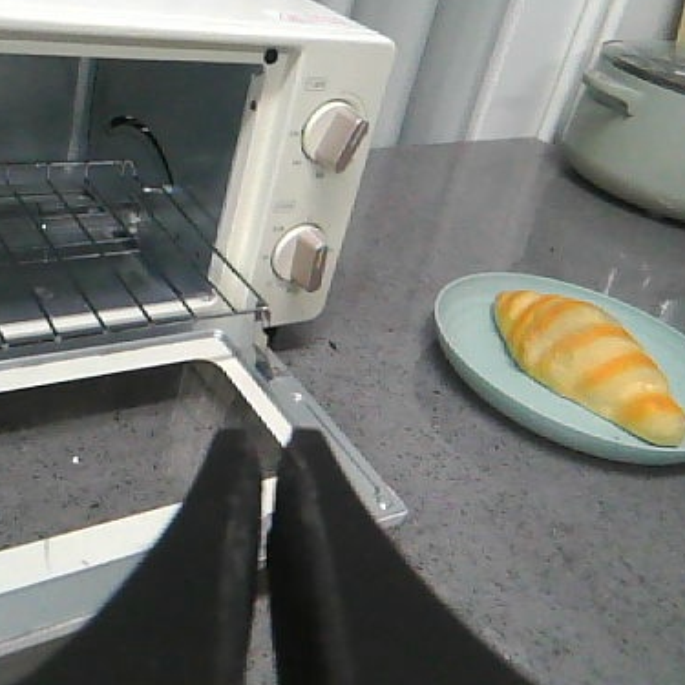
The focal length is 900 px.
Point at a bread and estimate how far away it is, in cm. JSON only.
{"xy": [561, 340], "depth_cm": 57.7}
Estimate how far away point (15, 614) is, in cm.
30.7
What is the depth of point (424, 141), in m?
1.021
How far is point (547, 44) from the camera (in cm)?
106.8
